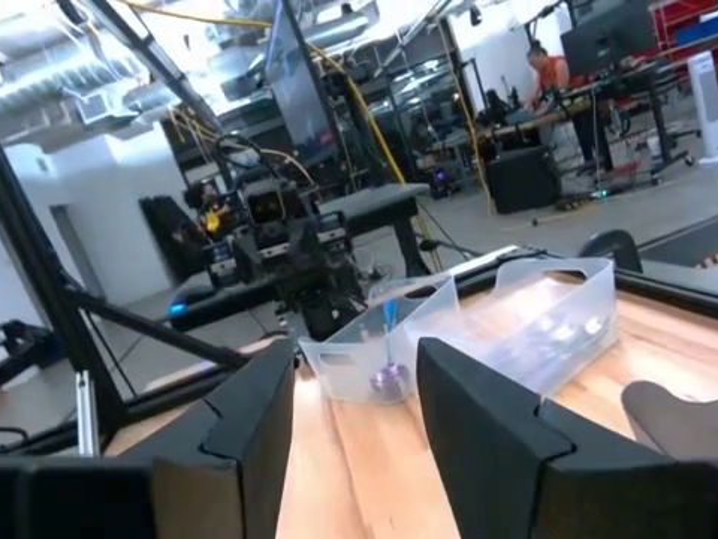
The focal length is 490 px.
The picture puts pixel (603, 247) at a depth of 0.72 meters.
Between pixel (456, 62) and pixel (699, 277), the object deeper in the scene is pixel (456, 62).
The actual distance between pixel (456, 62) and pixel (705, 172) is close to 2.41 meters.
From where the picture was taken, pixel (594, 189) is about 4.25 meters away.
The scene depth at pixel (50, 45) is 3.84 meters.
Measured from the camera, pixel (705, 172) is 3.91 meters away.
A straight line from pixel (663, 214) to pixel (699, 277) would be 1.12 meters long.
